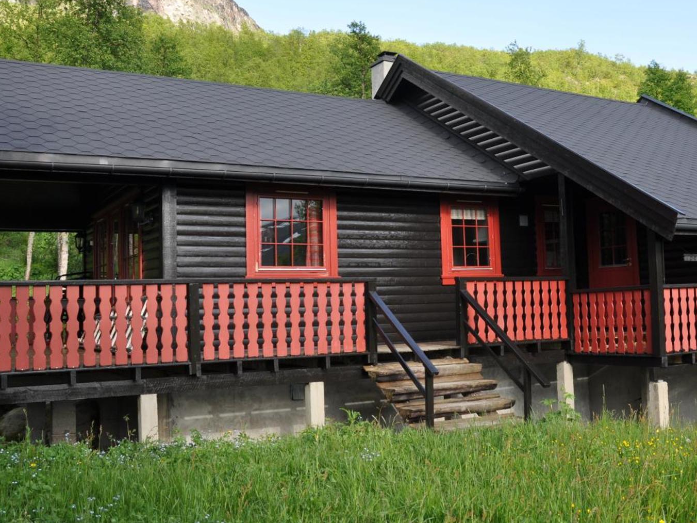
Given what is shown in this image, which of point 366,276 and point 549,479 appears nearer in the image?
point 549,479

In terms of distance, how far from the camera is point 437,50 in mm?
67945

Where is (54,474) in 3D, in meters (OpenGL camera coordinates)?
(-2.24, -1.62, -6.33)

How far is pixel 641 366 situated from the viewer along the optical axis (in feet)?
35.4

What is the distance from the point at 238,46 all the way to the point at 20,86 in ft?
181

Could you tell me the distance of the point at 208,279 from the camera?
958cm

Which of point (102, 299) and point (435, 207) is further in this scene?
point (435, 207)

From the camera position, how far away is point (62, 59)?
3036 centimetres

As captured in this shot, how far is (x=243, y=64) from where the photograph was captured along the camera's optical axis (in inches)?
2393

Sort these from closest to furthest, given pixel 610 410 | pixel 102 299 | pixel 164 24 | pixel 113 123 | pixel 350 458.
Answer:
pixel 350 458 → pixel 102 299 → pixel 113 123 → pixel 610 410 → pixel 164 24

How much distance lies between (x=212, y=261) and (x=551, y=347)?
17.1 feet

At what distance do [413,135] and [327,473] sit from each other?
29.3 ft

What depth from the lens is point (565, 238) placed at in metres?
11.9

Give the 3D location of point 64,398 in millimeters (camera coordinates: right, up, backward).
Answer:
(-3079, -1484, -8980)

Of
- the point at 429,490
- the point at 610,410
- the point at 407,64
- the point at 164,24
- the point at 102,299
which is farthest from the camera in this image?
the point at 164,24

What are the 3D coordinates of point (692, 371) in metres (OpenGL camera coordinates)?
(4.86, -1.56, -11.03)

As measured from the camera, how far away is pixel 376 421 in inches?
343

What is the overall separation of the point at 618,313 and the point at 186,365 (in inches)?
234

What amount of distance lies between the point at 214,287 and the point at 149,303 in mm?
784

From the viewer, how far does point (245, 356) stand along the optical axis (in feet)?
32.1

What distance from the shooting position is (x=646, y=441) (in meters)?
7.11

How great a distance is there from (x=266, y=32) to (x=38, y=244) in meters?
39.7

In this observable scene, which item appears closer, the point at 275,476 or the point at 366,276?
the point at 275,476
